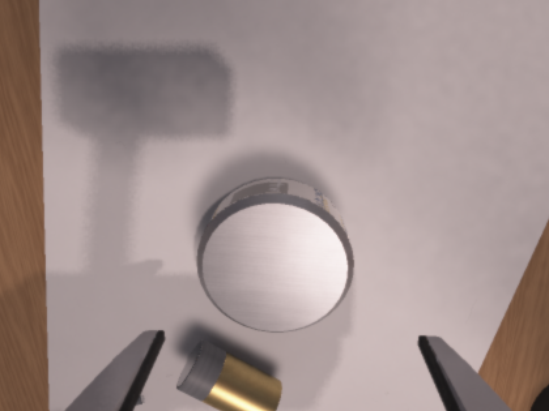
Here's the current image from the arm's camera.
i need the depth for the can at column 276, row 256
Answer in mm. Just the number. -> 203
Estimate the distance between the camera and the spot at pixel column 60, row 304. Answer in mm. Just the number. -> 263
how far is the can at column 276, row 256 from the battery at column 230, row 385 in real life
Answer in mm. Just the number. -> 99
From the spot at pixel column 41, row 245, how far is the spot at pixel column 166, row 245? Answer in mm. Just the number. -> 81
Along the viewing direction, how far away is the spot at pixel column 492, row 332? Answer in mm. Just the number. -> 255
